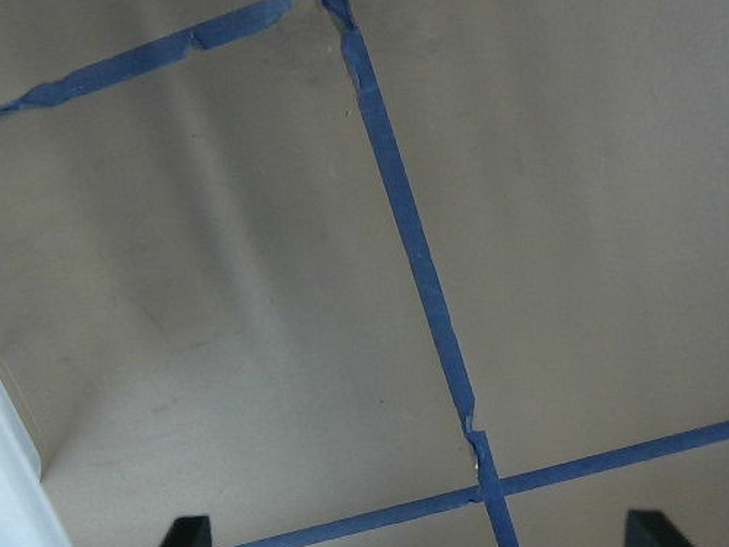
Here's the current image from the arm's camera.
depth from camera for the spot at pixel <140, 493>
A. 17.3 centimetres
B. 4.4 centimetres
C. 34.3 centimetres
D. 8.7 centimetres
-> C. 34.3 centimetres
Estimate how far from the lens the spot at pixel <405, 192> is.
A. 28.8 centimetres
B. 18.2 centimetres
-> A. 28.8 centimetres
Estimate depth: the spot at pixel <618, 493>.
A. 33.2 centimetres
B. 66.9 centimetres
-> A. 33.2 centimetres
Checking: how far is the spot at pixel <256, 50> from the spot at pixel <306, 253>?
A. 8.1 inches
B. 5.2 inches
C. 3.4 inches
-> C. 3.4 inches
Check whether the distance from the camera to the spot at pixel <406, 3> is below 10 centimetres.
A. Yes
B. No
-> B. No
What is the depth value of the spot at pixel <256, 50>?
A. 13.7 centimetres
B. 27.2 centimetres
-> B. 27.2 centimetres
